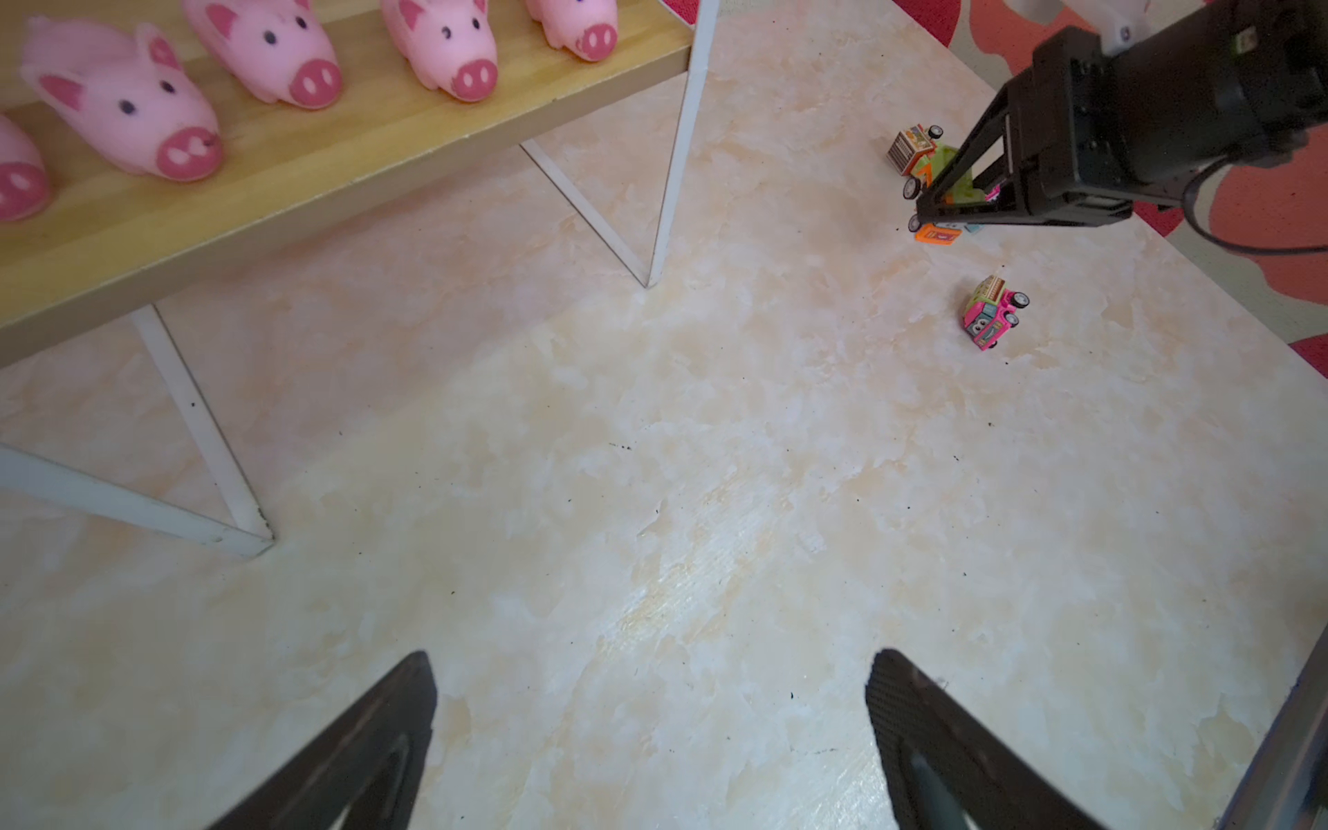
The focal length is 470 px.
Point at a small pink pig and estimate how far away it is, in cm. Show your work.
Position in the image: (440, 32)
Edge pixels: (400, 51), (496, 51)
Apparent size = 496 − 400 = 96 px
True size ≈ 3.2 cm
Depth = focal length × true size ÷ apparent size = 470 × 3.2 ÷ 96 = 15.7 cm
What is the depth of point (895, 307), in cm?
38.5
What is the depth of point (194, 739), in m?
0.215
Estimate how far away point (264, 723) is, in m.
0.221
